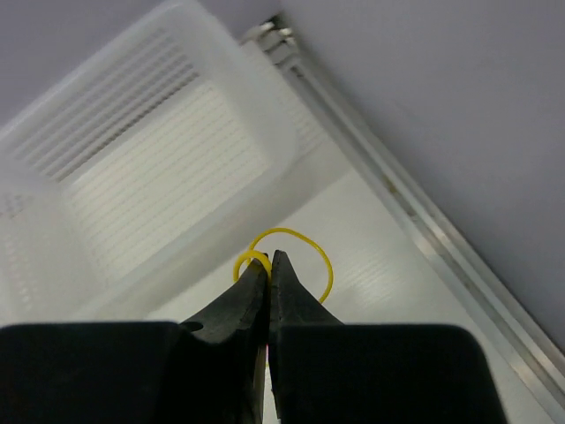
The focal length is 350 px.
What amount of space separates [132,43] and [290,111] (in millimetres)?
199

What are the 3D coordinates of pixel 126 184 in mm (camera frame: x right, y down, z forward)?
(-212, -41, 468)

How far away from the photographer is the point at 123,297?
32.8cm

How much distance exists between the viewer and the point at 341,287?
0.371m

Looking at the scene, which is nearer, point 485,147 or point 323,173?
point 485,147

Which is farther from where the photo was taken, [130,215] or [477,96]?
[130,215]

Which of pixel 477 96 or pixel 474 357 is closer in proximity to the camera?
pixel 474 357

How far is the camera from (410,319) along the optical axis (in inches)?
13.63

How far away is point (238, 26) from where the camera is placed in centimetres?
47.1

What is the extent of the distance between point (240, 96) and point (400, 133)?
185 mm

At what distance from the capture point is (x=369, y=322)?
35.6 centimetres

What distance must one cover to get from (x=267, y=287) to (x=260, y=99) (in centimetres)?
26.2

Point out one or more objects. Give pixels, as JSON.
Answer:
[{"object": "yellow cable", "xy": [306, 239]}]

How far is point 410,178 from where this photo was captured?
0.392 meters

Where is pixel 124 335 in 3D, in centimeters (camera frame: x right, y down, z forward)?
(-1.5, 1.2, 3.3)

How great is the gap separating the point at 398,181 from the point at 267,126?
162 mm

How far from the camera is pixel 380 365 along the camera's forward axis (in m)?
0.031

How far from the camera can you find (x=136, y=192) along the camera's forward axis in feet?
1.513
